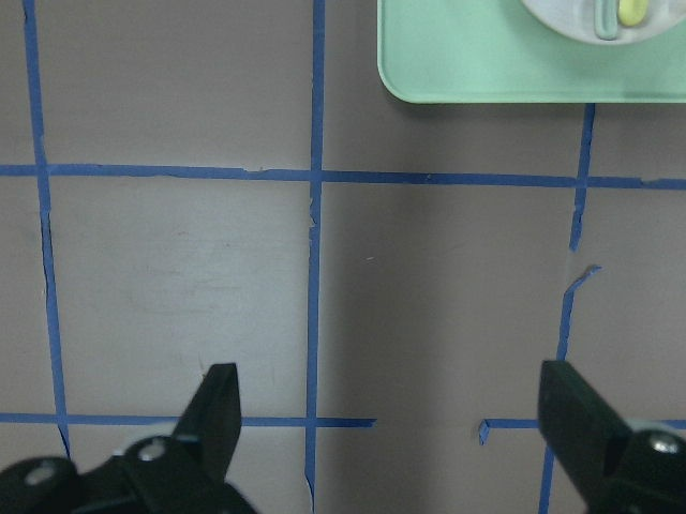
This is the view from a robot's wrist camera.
(1) Compute the distance along the gripper's forward axis from the finger tips to the plate at pixel (568, 16). (Unit: cm)
Solution: approx. 30.3 cm
(2) How far left or right should I steer the arm to line up with the plate at pixel (568, 16)? (Unit: cm)
Solution: right by 16.2 cm
